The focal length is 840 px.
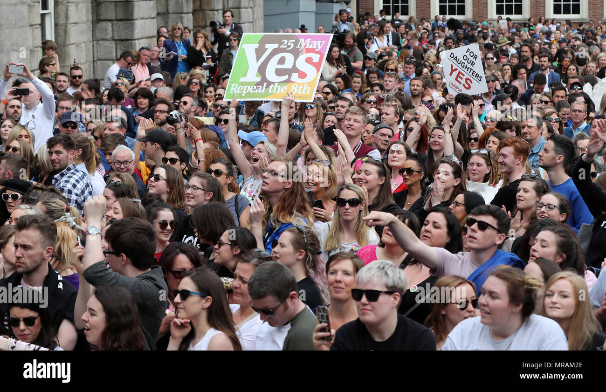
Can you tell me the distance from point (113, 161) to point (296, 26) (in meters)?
21.6

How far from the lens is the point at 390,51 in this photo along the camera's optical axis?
63.9 feet

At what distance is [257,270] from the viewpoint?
4.41 metres

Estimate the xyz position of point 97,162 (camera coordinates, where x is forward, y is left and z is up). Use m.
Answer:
(8.35, 2.04, 0.33)

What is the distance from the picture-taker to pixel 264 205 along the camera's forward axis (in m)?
6.76

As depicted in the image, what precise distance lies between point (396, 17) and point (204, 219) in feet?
97.0

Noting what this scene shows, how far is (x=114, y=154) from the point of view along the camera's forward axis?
787 centimetres

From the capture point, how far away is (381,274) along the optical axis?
415 cm

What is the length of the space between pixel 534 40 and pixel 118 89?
16732 mm

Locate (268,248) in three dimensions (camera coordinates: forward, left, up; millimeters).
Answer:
(6238, 258, -388)

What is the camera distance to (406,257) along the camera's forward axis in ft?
18.3

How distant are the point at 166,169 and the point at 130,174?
1.67 ft

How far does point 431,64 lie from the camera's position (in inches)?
754

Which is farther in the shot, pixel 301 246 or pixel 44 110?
pixel 44 110

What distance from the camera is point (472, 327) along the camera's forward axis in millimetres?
4180

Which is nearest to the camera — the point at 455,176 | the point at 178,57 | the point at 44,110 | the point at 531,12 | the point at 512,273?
the point at 512,273

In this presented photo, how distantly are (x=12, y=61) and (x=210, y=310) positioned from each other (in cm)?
1067

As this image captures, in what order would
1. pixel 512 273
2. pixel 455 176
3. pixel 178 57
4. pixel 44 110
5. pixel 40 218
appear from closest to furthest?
pixel 512 273, pixel 40 218, pixel 455 176, pixel 44 110, pixel 178 57

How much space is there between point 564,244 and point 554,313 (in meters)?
0.95

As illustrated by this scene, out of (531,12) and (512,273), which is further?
(531,12)

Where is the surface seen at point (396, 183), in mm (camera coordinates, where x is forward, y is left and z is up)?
(8078, -904, 121)

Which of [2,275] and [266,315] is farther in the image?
[2,275]

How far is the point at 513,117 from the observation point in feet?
33.0
